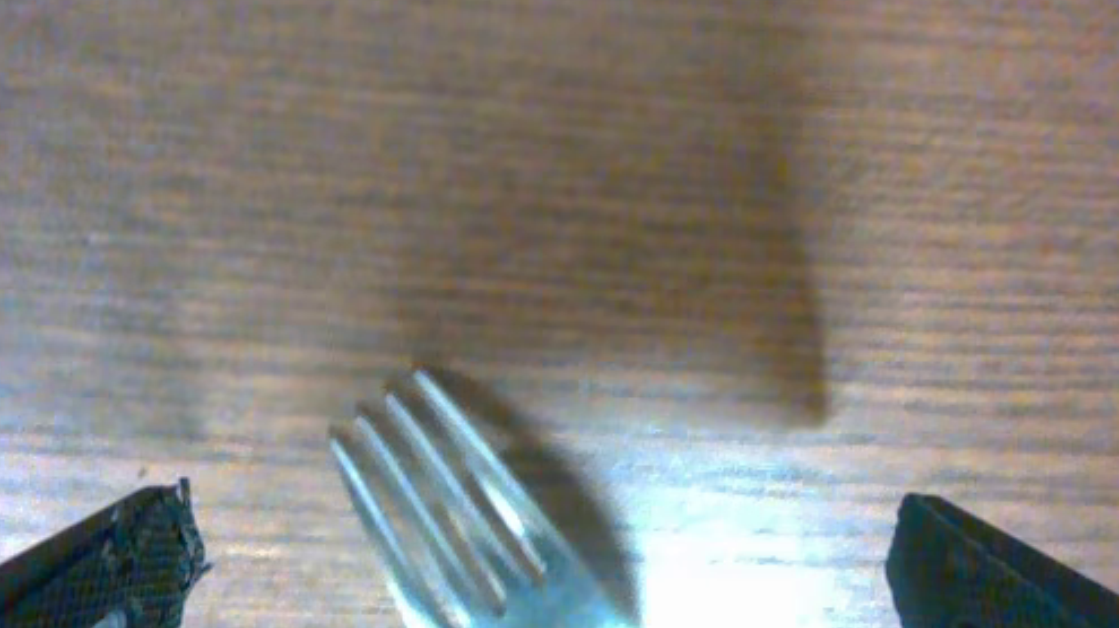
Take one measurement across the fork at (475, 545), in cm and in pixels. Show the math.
Physical size ≈ 2.7 cm
Edges: (395, 604), (534, 503)
Apparent size = √((534 - 395)² + (604 - 503)²) = 172 px
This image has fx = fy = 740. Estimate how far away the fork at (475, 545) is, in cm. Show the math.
Distance = focal length × physical size / apparent size = 740 × 2.7 / 172 = 11.6 cm
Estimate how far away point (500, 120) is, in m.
0.107
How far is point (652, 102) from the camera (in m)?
0.108
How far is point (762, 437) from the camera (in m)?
0.114
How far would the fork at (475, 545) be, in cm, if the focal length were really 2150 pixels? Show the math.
Distance = focal length × physical size / apparent size = 2150 × 2.7 / 172 = 33.8 cm
